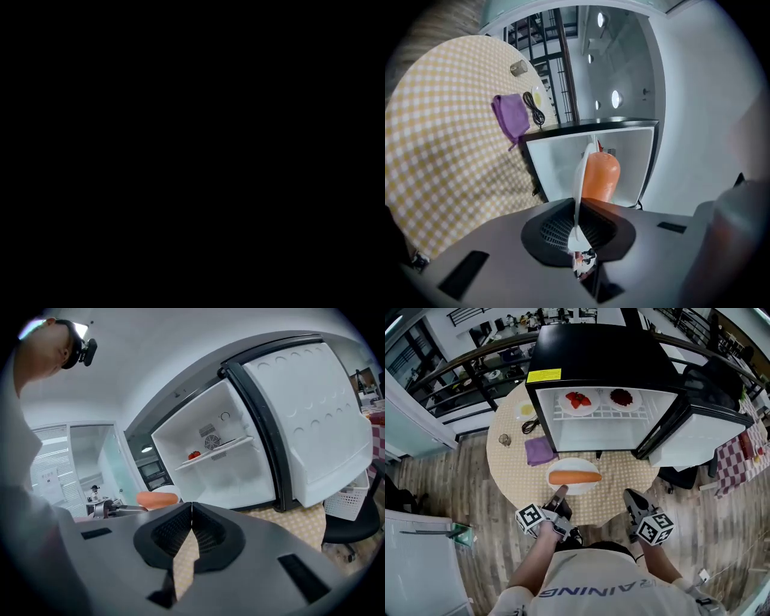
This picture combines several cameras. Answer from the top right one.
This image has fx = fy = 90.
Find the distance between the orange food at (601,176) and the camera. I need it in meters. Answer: 0.102 m
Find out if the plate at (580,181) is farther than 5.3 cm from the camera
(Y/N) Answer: Y
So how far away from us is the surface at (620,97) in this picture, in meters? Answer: 2.034 m
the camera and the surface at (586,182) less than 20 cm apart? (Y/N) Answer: Y
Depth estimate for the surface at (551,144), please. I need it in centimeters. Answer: 44.8 cm
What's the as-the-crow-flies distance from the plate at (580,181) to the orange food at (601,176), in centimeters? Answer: 2.5 cm
